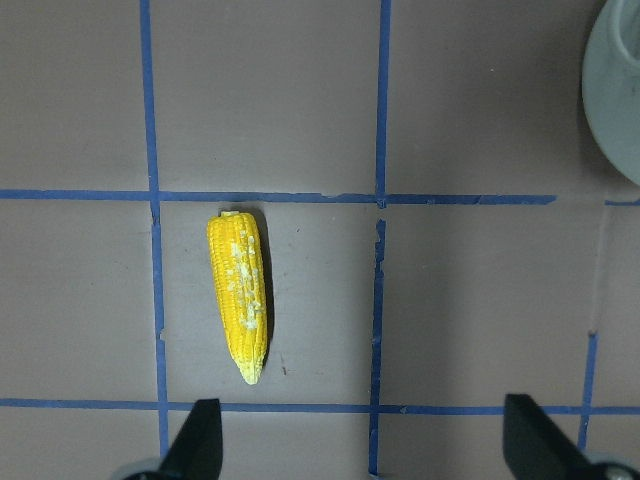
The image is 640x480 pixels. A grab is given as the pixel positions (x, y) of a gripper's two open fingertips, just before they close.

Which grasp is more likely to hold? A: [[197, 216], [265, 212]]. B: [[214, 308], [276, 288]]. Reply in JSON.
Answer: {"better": "B", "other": "off_balance"}

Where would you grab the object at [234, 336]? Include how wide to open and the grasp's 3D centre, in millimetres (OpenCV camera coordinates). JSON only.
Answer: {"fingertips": [[211, 301], [276, 294]], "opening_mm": 71, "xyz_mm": [-87, 64, 498]}

